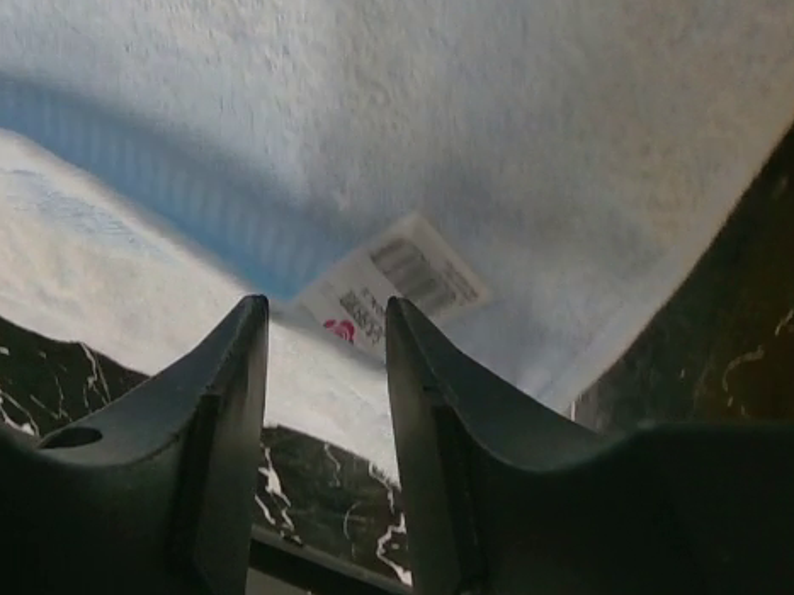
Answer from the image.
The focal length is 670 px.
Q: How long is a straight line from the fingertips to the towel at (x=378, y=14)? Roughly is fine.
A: 3 in
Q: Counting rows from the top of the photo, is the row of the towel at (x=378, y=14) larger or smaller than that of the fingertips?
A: smaller
